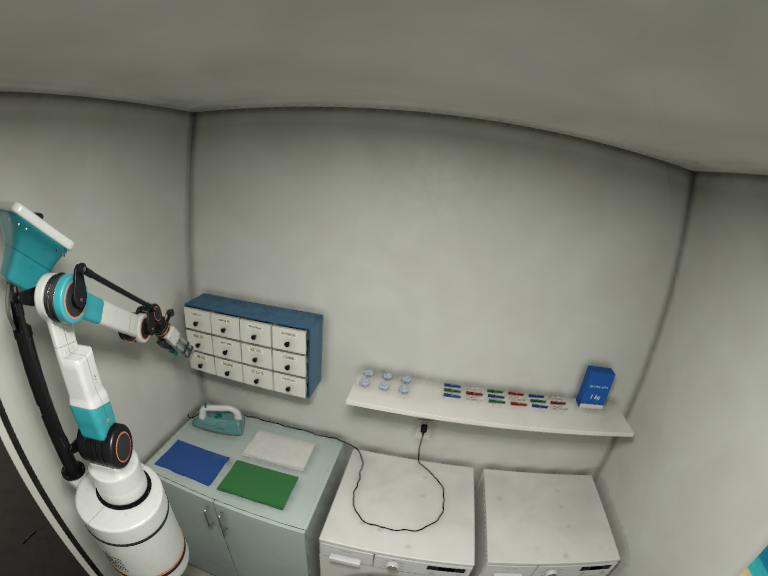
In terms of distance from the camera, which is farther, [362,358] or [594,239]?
[362,358]

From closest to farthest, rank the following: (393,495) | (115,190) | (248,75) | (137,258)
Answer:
(248,75), (115,190), (137,258), (393,495)

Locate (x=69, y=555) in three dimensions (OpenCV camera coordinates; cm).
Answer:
(-121.1, 103.0, 78.2)

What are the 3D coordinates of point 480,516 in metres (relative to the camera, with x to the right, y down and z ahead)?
(0.437, 1.035, 1.421)

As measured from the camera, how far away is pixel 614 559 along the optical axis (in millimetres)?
1025

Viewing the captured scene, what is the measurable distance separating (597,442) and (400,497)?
999mm

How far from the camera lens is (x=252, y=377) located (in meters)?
1.506

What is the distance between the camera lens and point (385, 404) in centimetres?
136.3

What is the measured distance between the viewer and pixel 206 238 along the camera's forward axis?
1.554 meters

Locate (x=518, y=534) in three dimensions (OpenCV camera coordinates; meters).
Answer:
(0.553, 1.014, 1.221)

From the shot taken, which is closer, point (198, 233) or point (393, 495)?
point (393, 495)

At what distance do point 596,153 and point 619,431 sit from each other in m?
1.105

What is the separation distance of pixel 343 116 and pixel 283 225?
50.3cm

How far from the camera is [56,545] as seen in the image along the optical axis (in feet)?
2.411

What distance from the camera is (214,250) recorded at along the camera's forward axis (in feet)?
5.130

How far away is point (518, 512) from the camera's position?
4.395 feet

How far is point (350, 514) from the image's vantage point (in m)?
1.305

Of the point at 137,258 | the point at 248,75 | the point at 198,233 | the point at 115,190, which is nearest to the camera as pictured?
the point at 248,75

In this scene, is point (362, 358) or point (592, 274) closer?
point (592, 274)

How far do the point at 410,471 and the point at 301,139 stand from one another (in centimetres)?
152.6

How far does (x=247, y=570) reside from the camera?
1362 mm

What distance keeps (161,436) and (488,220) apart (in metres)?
1.756

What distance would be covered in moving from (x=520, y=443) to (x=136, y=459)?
157.5 cm
